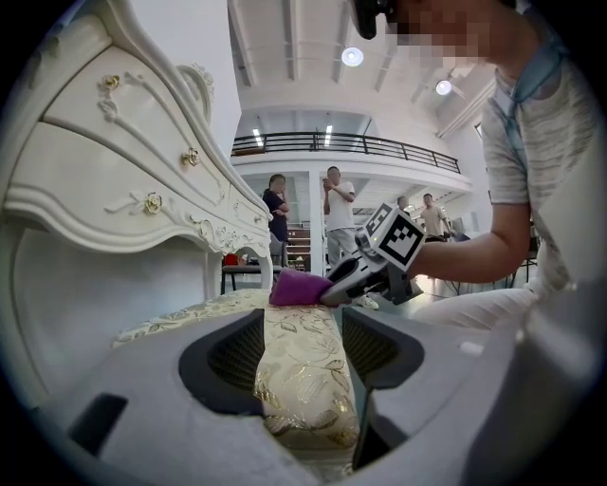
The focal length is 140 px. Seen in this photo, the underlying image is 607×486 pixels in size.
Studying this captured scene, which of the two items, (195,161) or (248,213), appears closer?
(195,161)

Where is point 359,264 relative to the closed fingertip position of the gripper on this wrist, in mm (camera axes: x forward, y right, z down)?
(115, 83, -13)

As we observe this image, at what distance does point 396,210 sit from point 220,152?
372mm

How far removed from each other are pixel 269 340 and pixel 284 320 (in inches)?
1.94

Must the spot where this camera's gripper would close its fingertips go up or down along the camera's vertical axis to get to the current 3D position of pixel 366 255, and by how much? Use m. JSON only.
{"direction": "up", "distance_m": 0.028}

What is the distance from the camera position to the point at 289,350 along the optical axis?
106 millimetres

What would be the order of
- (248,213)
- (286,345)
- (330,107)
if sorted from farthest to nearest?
(330,107), (248,213), (286,345)

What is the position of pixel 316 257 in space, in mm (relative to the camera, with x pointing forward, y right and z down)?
(2874, 240, 361)

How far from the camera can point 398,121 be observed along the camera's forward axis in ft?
10.151

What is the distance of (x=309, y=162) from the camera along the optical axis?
2.964 m

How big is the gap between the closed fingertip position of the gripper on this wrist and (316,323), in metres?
0.077

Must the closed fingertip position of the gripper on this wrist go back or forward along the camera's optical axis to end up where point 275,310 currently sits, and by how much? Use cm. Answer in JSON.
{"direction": "forward", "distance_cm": 9.5}

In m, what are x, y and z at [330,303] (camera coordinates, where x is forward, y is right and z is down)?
(0.226, 0.044, 0.106)

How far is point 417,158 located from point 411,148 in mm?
380

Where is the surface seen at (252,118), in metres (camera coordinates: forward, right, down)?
(3.210, -1.473, -3.476)

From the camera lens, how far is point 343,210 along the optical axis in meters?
1.755

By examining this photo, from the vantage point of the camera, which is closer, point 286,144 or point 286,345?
point 286,345

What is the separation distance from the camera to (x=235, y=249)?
0.411m

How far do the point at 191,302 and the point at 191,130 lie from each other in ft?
2.812

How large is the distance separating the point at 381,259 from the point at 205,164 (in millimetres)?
372

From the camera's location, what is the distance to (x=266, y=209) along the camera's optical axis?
0.686 metres

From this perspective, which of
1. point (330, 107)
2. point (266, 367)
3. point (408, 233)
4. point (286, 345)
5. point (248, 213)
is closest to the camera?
point (266, 367)

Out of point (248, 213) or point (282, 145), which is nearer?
point (248, 213)

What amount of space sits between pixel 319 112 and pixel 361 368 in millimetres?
4790

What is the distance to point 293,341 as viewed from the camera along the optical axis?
12.2cm

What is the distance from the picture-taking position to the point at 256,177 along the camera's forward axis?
10.436ft

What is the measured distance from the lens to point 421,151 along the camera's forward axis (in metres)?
3.267
